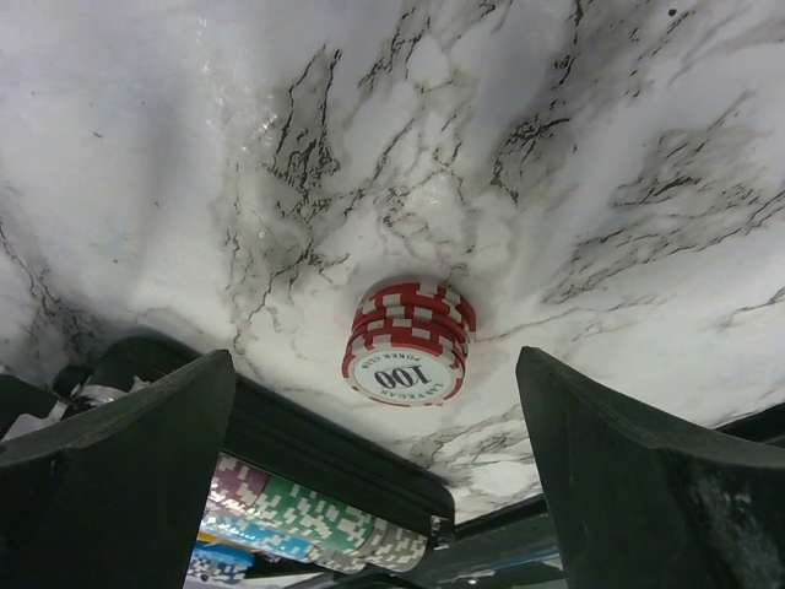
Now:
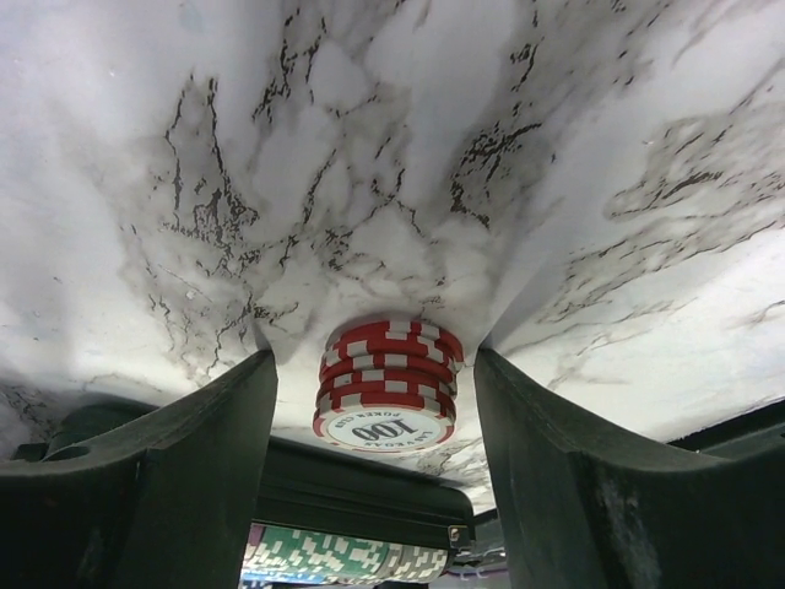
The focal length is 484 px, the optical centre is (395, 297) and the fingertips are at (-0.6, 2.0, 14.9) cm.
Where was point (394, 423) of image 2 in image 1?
[412, 370]
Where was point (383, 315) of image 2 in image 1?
[415, 278]
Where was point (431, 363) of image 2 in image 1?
[451, 321]
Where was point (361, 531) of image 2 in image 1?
[353, 501]
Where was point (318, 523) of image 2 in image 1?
[315, 483]
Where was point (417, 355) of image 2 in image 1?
[441, 312]
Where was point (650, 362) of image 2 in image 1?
[634, 358]
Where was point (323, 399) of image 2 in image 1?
[355, 340]
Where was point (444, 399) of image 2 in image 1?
[458, 354]
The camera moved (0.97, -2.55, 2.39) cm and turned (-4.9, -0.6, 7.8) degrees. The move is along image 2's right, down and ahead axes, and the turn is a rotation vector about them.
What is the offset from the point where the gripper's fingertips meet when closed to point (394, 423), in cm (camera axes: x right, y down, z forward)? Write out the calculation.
Same point in image 1: (412, 370)
Lens distortion: small
Without the rotation = (412, 370) rotated by (4.9, 0.6, -7.8) degrees = (424, 325)
Shift in y = 325 - 423 = -98 px
Pixels from centre = 325 - 297 = 28 px
Depth = (focal length * move down - pixels from centre * move ahead) / shift = (484 * (-2.55) - 28 * 2.39) / (-98) = (-1234.2 - 66.92) / (-98) = -1301.12 / (-98) = 13.3 cm
Right of the camera = (x - centre x) * depth / focal length = (394 - 395) * 13.3 / 484 = 0.0 cm
Down from the camera = (y - centre y) * depth / focal length = (423 - 297) * 13.3 / 484 = 3.5 cm
From the fingertips = (right, down, depth) - fingertips = (0.0, 3.5, 13.3) - (-0.6, 2.0, 14.9) = (0.6, 1.5, -1.6) cm
Would the fingertips close on that exact spot? yes
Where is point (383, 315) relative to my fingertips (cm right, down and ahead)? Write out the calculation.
Same point in image 1: (415, 278)
Lens distortion: small
Without the rotation = (415, 278) rotated by (4.9, 0.6, -7.8) degrees = (415, 233)
Shift in y = 233 - 315 = -82 px
Pixels from centre = 233 - 297 = -64 px
Depth = (focal length * move down - pixels from centre * move ahead) / shift = (484 * (-2.55) - (-64) * 2.39) / (-82) = (-1234.2 - (-152.96)) / (-82) = -1081.24 / (-82) = 13.2 cm
Right of the camera = (x - centre x) * depth / focal length = (383 - 395) * 13.2 / 484 = -0.3 cm
Down from the camera = (y - centre y) * depth / focal length = (315 - 297) * 13.2 / 484 = 0.5 cm
From the fingertips = (right, down, depth) - fingertips = (-0.3, 0.5, 13.2) - (-0.6, 2.0, 14.9) = (0.3, -1.5, -1.7) cm
Would the fingertips close on that exact spot? no
